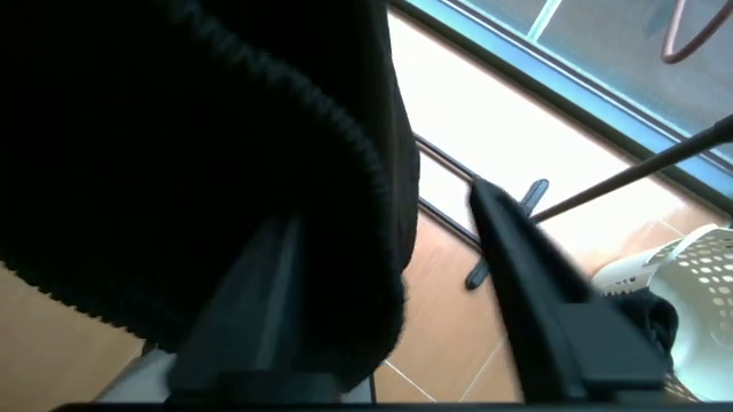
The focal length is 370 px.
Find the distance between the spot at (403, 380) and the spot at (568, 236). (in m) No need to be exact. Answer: 0.65 metres
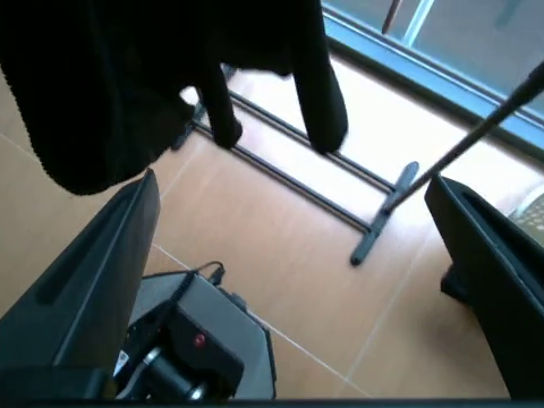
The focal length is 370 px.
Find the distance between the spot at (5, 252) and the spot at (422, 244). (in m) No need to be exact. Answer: 1.43 metres
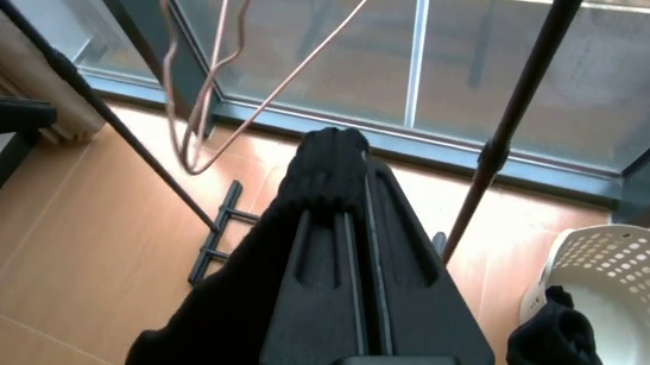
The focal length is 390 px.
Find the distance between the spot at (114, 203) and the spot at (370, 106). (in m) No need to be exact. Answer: 1.05 metres
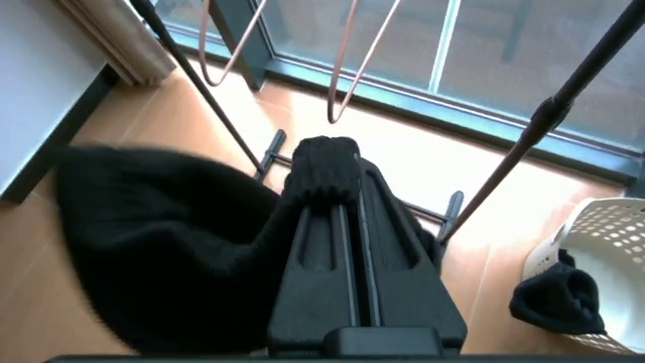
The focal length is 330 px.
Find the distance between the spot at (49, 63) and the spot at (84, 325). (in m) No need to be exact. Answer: 1.08 metres
